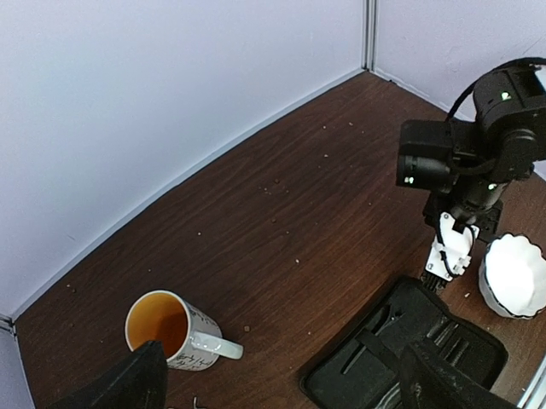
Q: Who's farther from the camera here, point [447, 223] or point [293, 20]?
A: Point [293, 20]
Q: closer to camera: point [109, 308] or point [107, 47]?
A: Point [107, 47]
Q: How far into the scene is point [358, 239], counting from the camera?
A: About 443 millimetres
